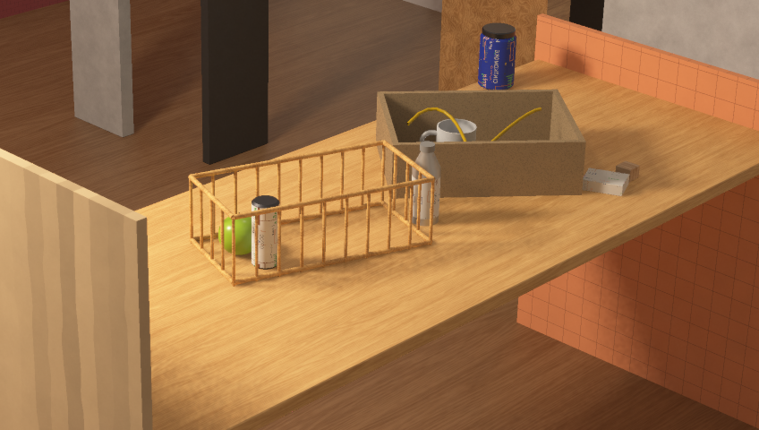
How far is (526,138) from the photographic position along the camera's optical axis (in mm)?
4109

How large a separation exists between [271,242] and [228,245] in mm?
95

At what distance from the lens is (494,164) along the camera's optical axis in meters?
3.81

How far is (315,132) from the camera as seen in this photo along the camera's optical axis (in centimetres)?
608.5

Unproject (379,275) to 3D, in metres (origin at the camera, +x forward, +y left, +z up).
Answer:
(3.498, -0.001, -0.114)

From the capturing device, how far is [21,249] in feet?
9.53

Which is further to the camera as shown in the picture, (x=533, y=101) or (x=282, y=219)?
(x=533, y=101)

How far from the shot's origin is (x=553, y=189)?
3848 millimetres

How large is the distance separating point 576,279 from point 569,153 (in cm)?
96.3

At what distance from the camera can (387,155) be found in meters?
3.87

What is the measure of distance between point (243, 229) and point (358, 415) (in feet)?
3.53

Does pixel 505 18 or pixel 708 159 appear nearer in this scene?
pixel 708 159

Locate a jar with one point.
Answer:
[497, 56]

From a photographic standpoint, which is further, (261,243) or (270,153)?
(270,153)

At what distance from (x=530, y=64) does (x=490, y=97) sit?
1.755 feet

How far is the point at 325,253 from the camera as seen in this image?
11.515 feet

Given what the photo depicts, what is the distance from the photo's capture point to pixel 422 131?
4074 mm

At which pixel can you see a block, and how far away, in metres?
(628, 169), 3.917 metres

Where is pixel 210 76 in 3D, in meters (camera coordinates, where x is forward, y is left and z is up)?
(5.692, 0.518, 0.425)
